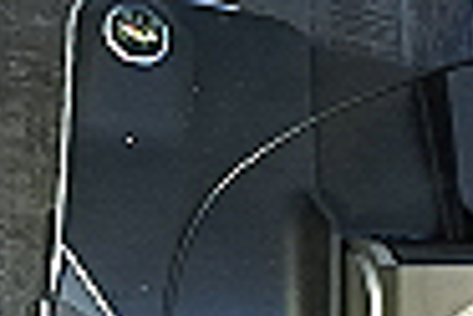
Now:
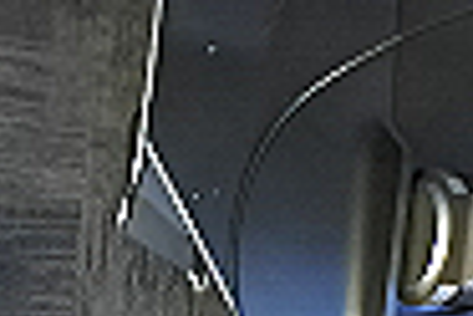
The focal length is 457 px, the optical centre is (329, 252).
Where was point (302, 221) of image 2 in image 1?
[237, 304]
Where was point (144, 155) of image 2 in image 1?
[62, 257]
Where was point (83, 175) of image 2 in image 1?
[2, 267]
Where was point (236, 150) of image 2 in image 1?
[160, 241]
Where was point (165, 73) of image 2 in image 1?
[78, 170]
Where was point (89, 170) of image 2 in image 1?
[7, 262]
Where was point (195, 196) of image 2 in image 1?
[121, 296]
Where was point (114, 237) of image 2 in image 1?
out of view
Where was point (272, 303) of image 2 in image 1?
out of view
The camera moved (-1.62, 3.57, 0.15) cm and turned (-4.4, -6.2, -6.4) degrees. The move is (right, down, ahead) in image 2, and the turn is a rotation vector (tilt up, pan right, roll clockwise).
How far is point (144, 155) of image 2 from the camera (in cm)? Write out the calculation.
Match in image 1: (62, 257)
Lens distortion: small
Corrected for the turn = (62, 257) rotated by (4.4, 6.2, 6.4) degrees = (126, 197)
Disparity in y = 197 − 155 = 42 px
Pixels from centre = 197 − 252 = -55 px
Depth = (focal length × move down − pixels from centre × move ahead) ÷ disparity = (457 × 3.57 − (-55) × 0.15) ÷ 42 = (1631.49 − (-8.25)) ÷ 42 = 1639.74 ÷ 42 = 39.0 cm
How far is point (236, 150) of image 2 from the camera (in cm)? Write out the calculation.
Match in image 1: (160, 241)
Lens distortion: small
Corrected for the turn = (160, 241) rotated by (4.4, 6.2, 6.4) degrees = (217, 191)
Disparity in y = 191 − 150 = 41 px
Pixels from centre = 191 − 252 = -61 px
Depth = (focal length × move down − pixels from centre × move ahead) ÷ disparity = (457 × 3.57 − (-61) × 0.15) ÷ 41 = (1631.49 − (-9.15)) ÷ 41 = 1640.64 ÷ 41 = 40.0 cm
